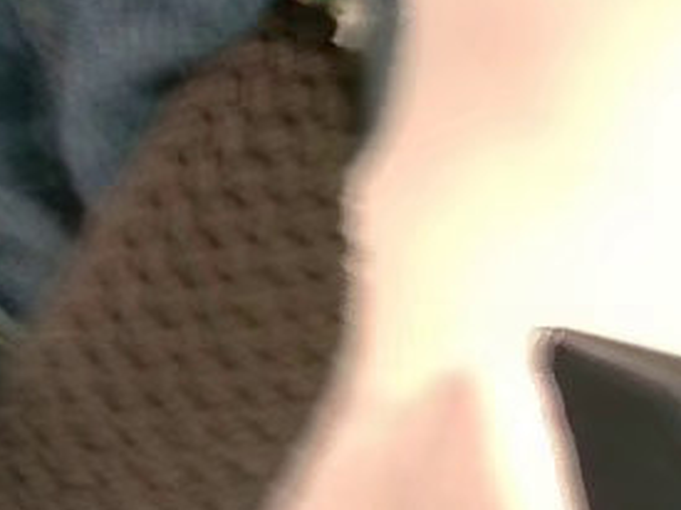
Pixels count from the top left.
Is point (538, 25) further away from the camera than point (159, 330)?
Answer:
Yes.
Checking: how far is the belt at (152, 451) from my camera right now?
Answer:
93 millimeters.
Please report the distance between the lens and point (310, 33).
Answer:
95 millimeters.
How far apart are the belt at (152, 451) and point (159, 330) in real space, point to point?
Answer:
12 millimeters.
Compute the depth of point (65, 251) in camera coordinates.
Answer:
104 millimeters.
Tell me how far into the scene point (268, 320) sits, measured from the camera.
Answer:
96 millimeters.
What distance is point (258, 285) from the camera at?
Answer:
95 millimeters.
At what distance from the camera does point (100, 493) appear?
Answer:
91 millimeters.
